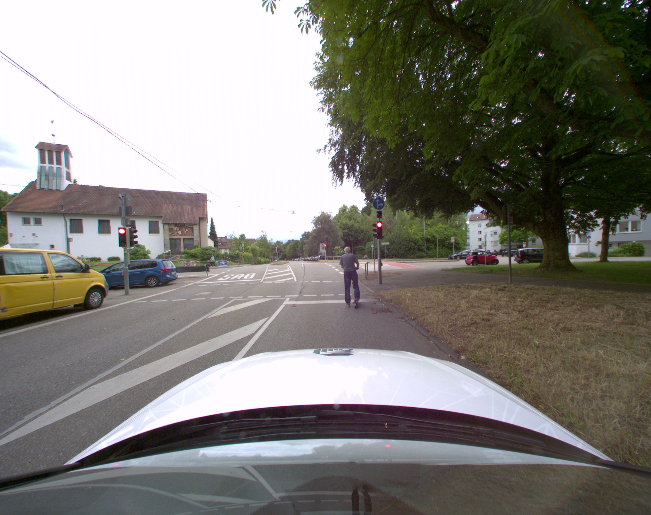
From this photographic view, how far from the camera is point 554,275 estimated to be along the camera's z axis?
10.5 meters

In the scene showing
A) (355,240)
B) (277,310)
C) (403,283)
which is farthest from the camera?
(355,240)

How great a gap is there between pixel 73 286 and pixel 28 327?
156 cm

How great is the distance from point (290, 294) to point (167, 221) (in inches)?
1627

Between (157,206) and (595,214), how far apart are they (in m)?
55.1

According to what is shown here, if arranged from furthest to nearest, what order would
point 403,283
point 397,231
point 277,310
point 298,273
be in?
point 397,231
point 298,273
point 403,283
point 277,310

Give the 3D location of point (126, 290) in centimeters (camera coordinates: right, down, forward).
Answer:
(-1109, 183, 1327)

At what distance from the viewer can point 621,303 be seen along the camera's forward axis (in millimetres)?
4580

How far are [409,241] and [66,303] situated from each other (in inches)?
1634

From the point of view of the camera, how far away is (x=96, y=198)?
4073 centimetres

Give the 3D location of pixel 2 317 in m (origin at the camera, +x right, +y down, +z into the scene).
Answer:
(-7.49, 1.38, 5.56)

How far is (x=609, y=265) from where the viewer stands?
562 inches

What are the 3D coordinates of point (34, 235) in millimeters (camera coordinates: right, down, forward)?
(-43112, -2923, 35535)

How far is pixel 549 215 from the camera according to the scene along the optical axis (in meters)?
12.0

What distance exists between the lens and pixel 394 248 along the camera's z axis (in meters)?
43.4

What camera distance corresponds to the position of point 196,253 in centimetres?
3774

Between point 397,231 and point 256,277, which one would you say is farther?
point 397,231

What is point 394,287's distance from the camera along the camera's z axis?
33.9 ft

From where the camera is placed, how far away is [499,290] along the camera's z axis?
741 cm

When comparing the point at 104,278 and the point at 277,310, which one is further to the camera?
the point at 104,278

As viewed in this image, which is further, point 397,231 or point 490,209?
point 397,231

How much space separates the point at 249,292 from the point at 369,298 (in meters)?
5.21

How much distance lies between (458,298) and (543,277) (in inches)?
292
